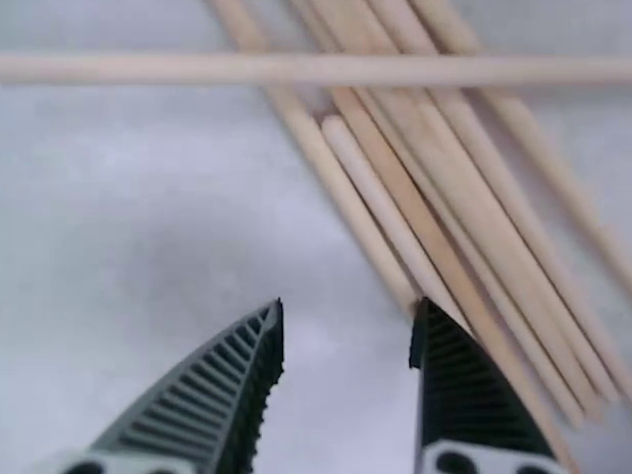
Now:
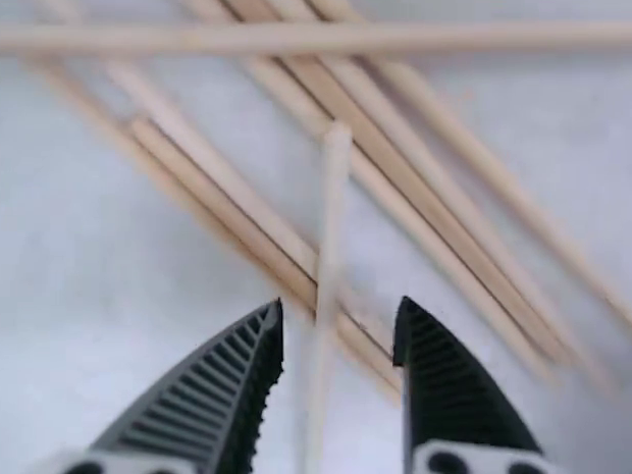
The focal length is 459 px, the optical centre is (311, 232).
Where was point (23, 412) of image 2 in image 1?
[22, 414]
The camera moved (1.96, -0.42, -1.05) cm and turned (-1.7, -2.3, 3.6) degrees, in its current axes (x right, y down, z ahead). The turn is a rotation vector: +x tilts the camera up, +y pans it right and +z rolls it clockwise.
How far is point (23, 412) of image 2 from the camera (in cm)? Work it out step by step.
In image 1: (22, 414)
Lens distortion: small
Without the rotation = (22, 414) rotated by (1.7, 2.3, -3.6) degrees = (61, 411)
Parallax in x = 61 - 23 = 38 px
Pixels from centre = 61 - 311 = -250 px
Depth = (focal length * move right - pixels from centre * move ahead) / parallax = (459 * 1.96 - (-250) * (-1.05)) / 38 = (899.64 - 262.5) / 38 = 637.14 / 38 = 16.8 cm
